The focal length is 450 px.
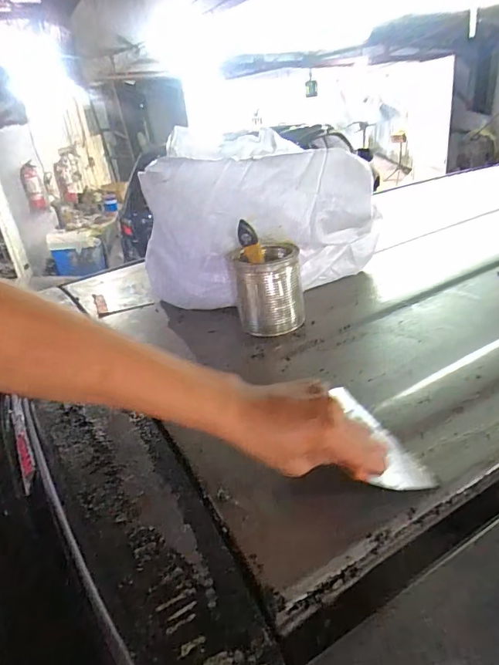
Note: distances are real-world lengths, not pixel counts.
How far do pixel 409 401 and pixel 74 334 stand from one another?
35.1 centimetres

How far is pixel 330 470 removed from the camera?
0.416 metres

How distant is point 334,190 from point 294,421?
1.256ft

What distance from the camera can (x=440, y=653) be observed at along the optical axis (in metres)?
0.296

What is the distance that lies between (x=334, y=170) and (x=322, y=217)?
64 millimetres

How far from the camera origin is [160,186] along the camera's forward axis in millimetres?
662

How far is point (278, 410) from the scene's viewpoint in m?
0.360

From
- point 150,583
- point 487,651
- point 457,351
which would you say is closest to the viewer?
point 487,651

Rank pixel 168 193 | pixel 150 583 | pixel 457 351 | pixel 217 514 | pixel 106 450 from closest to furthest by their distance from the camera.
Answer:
pixel 150 583 → pixel 217 514 → pixel 106 450 → pixel 457 351 → pixel 168 193

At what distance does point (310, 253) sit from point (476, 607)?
497mm

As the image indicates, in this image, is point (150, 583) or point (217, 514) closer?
point (150, 583)

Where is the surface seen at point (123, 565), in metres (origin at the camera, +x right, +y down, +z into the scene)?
(-0.102, 0.189, 0.362)

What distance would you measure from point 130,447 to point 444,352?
15.54 inches

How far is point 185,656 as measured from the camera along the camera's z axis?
30.5 cm

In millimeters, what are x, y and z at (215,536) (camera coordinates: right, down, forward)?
(-29, 173, 379)

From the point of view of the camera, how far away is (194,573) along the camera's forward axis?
13.89 inches

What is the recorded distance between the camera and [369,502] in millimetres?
386

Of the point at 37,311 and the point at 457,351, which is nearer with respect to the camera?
the point at 37,311

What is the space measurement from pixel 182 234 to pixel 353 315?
11.29 inches

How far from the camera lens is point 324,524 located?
1.239ft

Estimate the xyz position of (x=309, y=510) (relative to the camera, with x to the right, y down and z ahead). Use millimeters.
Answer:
(52, 156, 391)

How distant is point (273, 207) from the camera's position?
62.5 cm

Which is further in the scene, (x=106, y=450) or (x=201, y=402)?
(x=106, y=450)
